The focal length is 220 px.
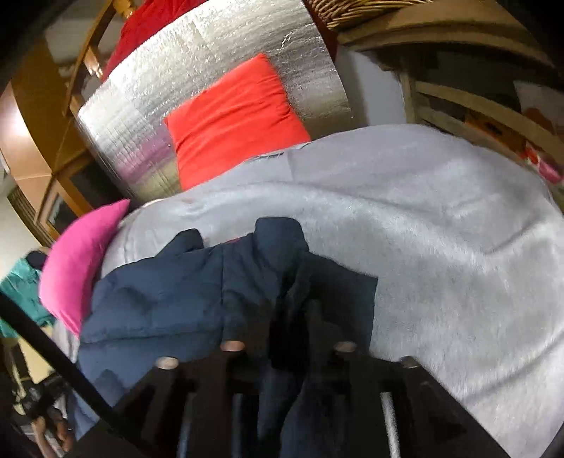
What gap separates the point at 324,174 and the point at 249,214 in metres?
0.130

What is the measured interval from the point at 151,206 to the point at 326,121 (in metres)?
0.615

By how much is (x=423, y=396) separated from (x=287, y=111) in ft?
1.988

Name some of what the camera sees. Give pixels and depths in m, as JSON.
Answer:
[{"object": "grey blanket", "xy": [441, 229], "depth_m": 0.168}]

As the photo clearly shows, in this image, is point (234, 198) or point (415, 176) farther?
point (234, 198)

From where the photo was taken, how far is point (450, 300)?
130 millimetres

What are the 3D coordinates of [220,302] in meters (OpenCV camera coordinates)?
(-0.047, 0.039, 0.147)

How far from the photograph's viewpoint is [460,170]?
0.201 m

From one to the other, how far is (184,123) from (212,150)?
7.39 inches

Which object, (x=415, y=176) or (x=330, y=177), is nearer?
(x=415, y=176)

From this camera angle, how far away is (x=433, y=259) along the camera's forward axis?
0.157 metres

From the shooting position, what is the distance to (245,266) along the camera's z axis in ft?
0.525

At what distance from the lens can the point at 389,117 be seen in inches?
25.46

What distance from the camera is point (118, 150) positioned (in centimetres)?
62.6

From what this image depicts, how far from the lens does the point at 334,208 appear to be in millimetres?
243

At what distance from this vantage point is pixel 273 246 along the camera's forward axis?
158mm

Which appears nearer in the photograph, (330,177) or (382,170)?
(382,170)

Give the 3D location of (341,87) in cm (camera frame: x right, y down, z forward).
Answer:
(18.2, -52.0, 54.4)
